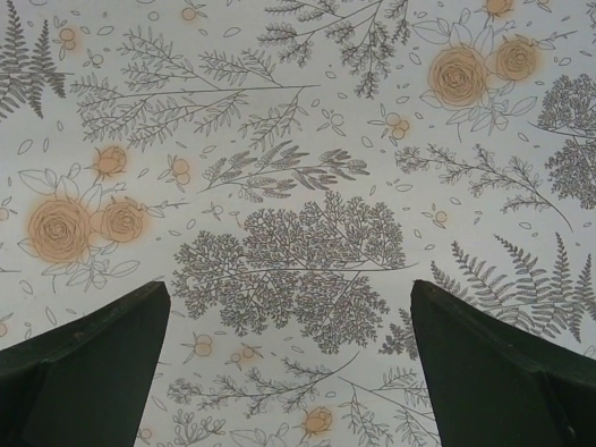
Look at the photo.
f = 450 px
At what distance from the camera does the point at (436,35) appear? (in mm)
294mm

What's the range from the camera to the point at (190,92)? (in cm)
28.8cm

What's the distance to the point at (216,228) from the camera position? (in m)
0.292m

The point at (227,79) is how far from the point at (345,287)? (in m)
0.156m

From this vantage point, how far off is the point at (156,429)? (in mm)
294mm

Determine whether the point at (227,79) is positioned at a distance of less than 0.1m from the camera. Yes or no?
No

